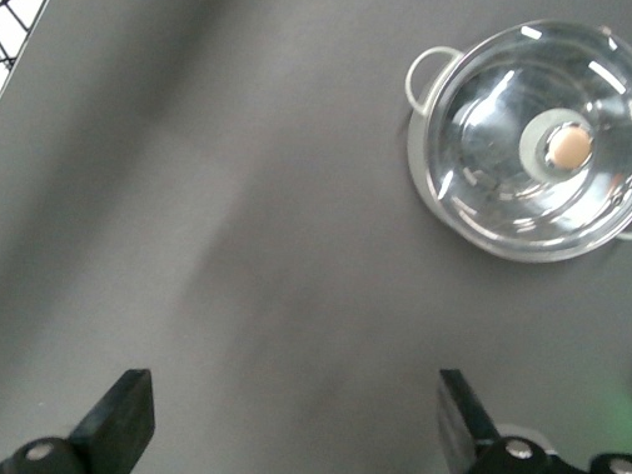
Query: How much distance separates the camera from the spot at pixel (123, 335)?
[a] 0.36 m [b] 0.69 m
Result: [b]
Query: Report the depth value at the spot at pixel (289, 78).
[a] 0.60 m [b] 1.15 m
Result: [a]
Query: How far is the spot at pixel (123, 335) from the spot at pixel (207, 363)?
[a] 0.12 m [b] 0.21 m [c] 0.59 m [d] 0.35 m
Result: [a]
